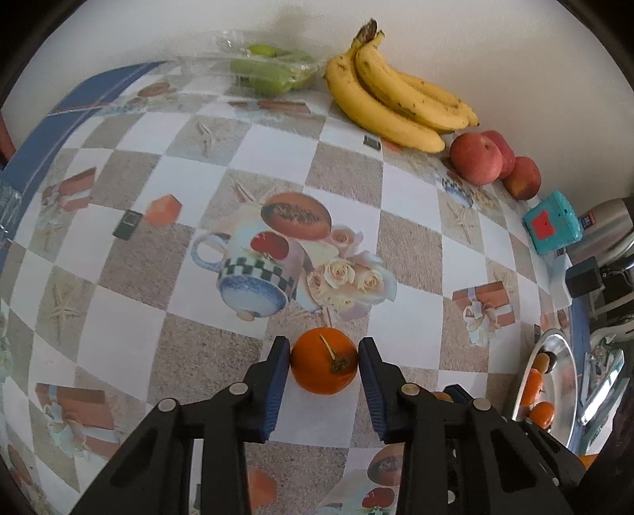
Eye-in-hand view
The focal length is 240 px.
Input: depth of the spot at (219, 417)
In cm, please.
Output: 6.1 centimetres
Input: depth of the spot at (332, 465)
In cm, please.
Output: 12.4 centimetres
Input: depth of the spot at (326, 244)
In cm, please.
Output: 17.4 centimetres
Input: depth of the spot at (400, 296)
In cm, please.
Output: 17.6 centimetres
